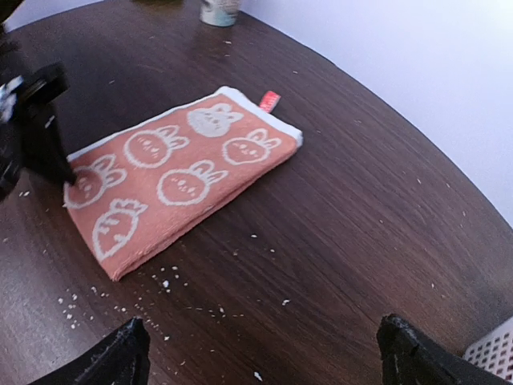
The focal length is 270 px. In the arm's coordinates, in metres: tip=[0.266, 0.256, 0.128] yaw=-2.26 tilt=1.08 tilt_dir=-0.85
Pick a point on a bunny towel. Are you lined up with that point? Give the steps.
Bunny towel: pixel (152, 180)
Going straight down, the gripper lands at: (222, 352)
Gap right in the image: about -0.076 m
Gap up in the image: about 0.139 m
Image right, in the arm's axes = (cos(yaw), sin(yaw)) = (cos(-2.26), sin(-2.26)) = (-0.636, -0.772)
Image up, in the arm's axes = (-sin(yaw), cos(yaw)) = (0.772, -0.636)
Move = gap right * image right + gap up * image up = -0.076 * (-0.636, -0.772) + 0.139 * (0.772, -0.636) = (0.156, -0.030) m
Goal = tip + move = (0.266, 0.256) + (0.156, -0.030) = (0.422, 0.226) m
Length of the move = sqrt(0.156^2 + (-0.030)^2) = 0.159 m
Lined up (within 0.02 m)? 0.159 >= 0.02, so no
